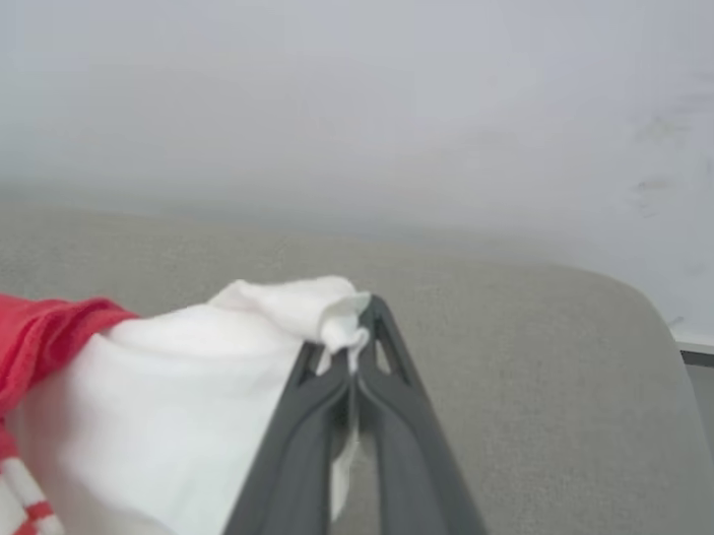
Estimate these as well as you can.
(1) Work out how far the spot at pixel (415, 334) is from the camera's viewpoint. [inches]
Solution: 19 in or so.
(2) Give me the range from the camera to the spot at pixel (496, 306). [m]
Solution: 0.51 m.
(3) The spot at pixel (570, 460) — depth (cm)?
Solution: It's about 40 cm away.
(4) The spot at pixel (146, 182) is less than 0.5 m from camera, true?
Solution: no
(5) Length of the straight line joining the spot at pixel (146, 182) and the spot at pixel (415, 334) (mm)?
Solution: It's about 510 mm.
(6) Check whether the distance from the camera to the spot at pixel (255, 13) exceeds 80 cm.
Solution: no
